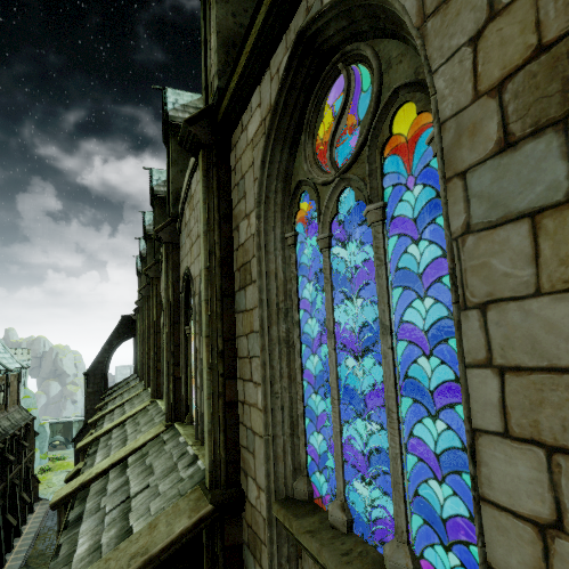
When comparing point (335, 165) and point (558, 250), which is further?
point (335, 165)

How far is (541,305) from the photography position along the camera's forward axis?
5.79 ft

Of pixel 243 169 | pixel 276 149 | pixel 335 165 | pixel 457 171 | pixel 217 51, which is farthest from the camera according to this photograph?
pixel 217 51

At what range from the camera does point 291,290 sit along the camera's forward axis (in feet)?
16.6

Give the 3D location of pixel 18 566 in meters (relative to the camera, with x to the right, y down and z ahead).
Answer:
(-20.13, 21.34, 25.19)

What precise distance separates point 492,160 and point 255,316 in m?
3.69

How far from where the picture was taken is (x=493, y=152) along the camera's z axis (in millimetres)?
2023

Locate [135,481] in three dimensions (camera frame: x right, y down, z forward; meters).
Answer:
(-3.42, 4.52, 7.89)

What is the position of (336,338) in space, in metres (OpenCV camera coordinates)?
(0.58, 0.61, 4.12)

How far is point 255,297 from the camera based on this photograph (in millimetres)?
5239

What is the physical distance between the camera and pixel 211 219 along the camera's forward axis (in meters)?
6.29

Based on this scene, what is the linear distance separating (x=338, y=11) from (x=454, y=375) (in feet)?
71.7

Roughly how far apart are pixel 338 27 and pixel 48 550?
39851 mm

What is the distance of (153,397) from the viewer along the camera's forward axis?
1626 centimetres

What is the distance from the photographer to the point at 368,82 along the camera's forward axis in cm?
516

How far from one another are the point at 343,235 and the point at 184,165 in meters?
8.06

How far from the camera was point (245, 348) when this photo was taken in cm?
559

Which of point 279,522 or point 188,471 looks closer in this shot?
point 279,522

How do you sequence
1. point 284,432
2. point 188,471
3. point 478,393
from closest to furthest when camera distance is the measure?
point 478,393 → point 284,432 → point 188,471

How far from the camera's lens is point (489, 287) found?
2006mm

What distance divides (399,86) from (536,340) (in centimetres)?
243

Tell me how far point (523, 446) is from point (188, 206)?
395 inches

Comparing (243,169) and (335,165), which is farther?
(243,169)
